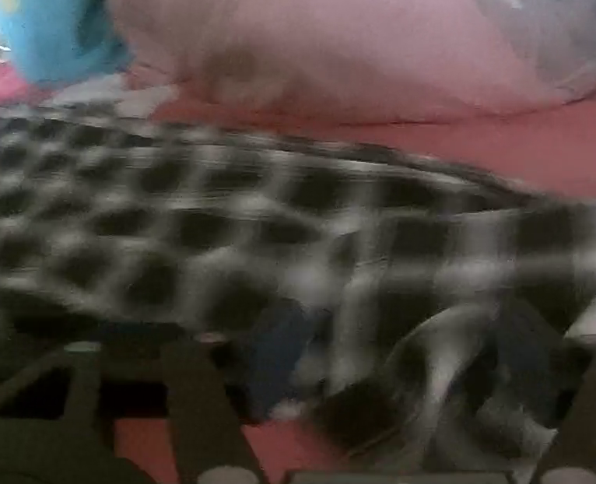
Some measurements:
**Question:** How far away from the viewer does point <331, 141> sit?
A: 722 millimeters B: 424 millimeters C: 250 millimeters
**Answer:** B

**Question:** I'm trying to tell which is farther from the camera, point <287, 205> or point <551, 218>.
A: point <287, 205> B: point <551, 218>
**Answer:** A

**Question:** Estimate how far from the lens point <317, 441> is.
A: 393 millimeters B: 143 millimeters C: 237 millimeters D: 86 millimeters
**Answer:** C

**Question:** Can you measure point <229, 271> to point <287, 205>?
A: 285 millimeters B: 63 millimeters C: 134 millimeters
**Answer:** B

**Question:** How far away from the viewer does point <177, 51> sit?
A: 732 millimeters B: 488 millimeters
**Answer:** B

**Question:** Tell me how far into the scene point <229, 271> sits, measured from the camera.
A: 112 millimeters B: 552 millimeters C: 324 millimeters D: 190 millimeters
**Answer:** C

